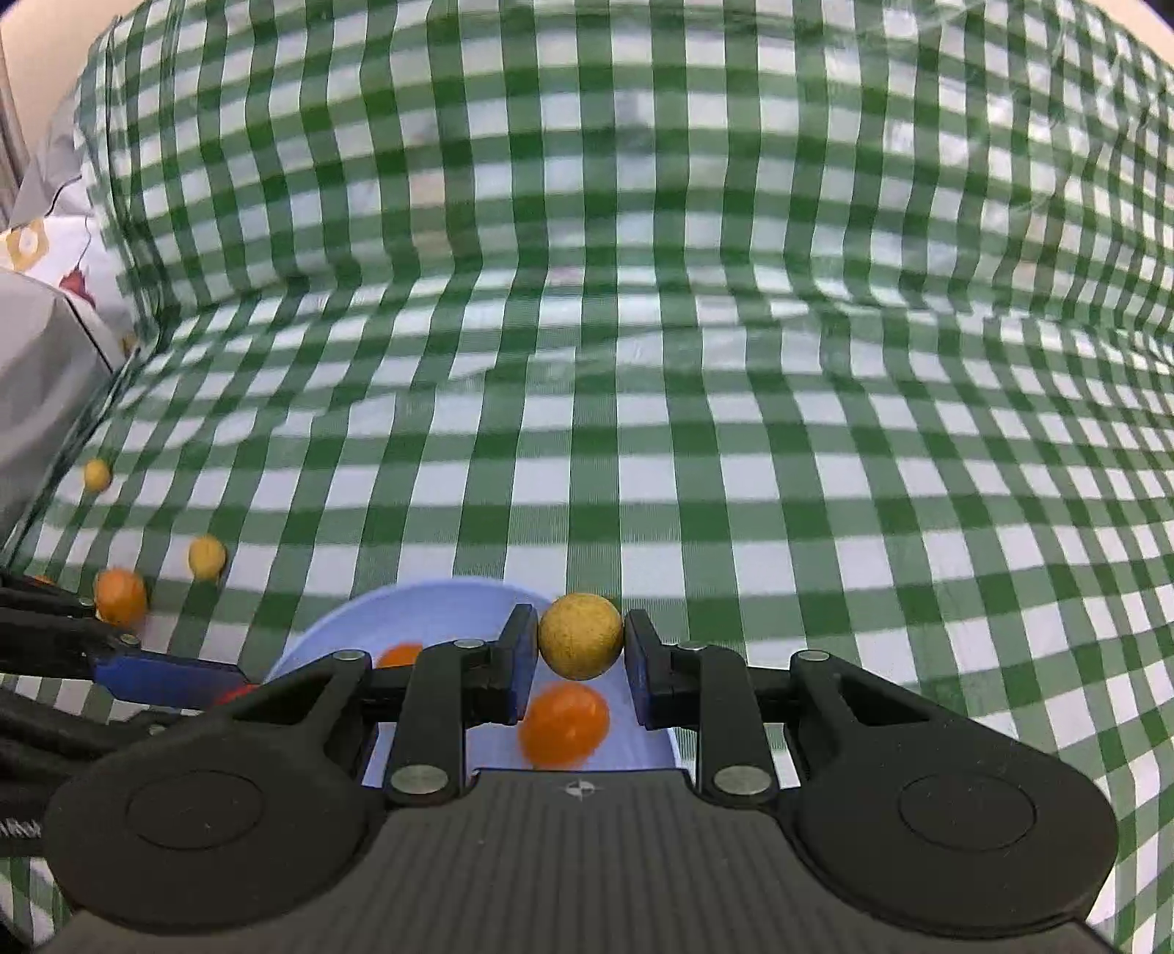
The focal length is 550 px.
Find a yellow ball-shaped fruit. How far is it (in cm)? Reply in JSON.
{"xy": [580, 630], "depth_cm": 13.3}
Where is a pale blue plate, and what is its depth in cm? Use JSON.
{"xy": [462, 607], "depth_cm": 25.9}
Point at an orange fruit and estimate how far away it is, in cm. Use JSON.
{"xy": [564, 726], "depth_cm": 20.8}
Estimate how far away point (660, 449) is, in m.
0.335
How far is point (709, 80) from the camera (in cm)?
35.8
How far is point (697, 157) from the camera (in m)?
0.402
